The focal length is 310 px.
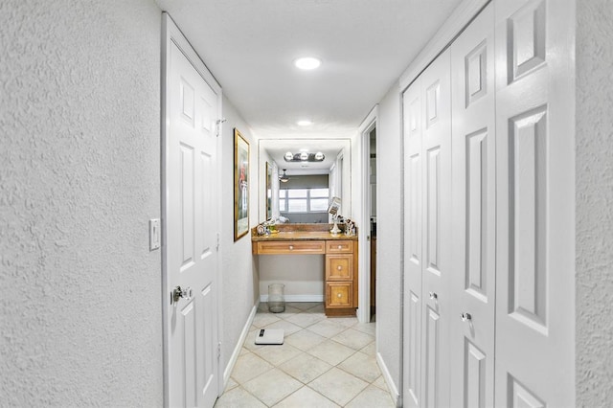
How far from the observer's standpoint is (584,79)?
0.70 m

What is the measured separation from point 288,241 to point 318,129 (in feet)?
4.44

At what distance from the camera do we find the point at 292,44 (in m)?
1.55

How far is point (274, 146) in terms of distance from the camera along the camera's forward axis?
4129 mm

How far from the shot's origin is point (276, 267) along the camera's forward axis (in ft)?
13.4

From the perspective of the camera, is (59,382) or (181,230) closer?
(59,382)

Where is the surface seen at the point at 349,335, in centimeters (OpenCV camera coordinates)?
(43, 134, 311)

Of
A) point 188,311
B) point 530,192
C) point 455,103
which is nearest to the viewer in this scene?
point 530,192

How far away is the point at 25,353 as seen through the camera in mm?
635

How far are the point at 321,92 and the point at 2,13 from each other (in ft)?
6.19

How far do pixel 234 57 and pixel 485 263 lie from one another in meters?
1.59

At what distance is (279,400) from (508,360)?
1627 millimetres

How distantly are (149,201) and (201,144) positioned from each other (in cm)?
65

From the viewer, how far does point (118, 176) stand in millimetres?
991

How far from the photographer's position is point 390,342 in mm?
2264

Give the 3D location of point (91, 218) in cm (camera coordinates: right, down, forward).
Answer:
(-60, 4, 86)

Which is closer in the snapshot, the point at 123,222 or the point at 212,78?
the point at 123,222

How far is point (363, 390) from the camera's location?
2209 millimetres

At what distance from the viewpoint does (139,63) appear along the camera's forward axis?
112 centimetres

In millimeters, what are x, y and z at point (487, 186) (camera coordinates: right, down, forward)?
(645, -63, 1093)

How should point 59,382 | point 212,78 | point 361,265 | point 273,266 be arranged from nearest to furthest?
1. point 59,382
2. point 212,78
3. point 361,265
4. point 273,266

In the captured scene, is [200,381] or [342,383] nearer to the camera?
[200,381]

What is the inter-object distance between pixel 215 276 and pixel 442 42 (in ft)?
6.06
